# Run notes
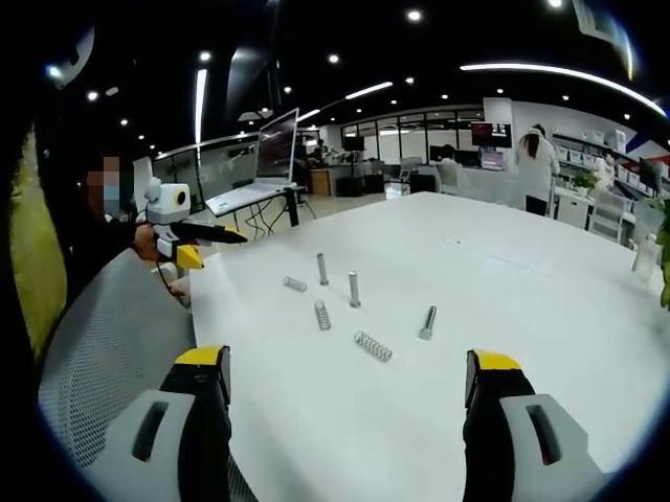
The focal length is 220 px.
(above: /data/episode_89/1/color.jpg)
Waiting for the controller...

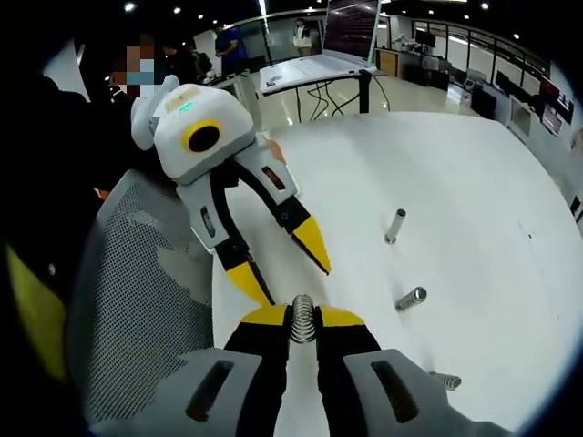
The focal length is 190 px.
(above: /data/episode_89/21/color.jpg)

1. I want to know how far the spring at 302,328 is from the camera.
0.094m
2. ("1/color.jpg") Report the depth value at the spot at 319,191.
5.382m
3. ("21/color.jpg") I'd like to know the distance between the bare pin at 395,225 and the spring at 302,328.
0.163m
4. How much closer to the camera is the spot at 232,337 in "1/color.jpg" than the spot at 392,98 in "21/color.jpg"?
2.101m
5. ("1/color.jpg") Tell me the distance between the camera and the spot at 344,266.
0.455m
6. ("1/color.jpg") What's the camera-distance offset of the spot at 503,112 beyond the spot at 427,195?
2.297m
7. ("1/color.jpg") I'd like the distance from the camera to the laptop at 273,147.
0.689m
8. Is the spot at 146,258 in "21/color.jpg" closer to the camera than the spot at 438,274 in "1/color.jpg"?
Yes
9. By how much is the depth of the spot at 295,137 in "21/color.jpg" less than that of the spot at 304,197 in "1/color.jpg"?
5.106m
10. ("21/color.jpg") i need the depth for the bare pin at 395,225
0.202m
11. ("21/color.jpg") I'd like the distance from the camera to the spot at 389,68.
3.160m
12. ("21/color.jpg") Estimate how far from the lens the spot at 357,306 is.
0.196m
